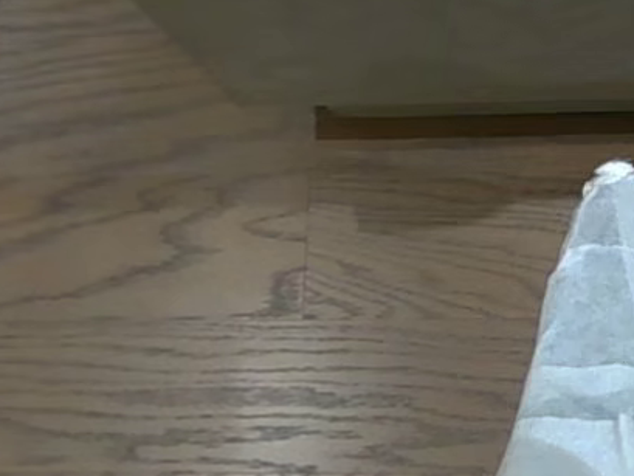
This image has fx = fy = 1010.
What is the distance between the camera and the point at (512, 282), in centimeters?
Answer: Approx. 86.5 centimeters
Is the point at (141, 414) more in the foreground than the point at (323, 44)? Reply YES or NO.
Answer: NO
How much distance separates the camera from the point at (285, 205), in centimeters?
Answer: Approx. 93.7 centimeters
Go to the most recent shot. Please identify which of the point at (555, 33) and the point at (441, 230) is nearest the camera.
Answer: The point at (555, 33)
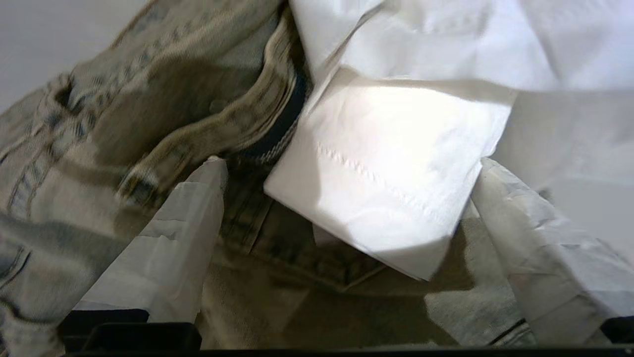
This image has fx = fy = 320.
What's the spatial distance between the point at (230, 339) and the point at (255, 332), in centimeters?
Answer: Approx. 0.8 centimeters
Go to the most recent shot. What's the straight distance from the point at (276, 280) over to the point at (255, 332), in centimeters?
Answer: Approx. 1.6 centimeters
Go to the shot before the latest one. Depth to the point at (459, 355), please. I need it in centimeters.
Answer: Approx. 86.3 centimeters
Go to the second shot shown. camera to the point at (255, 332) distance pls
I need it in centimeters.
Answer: Approx. 9.6 centimeters
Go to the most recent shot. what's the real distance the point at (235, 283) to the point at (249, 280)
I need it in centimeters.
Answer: Approx. 0.5 centimeters
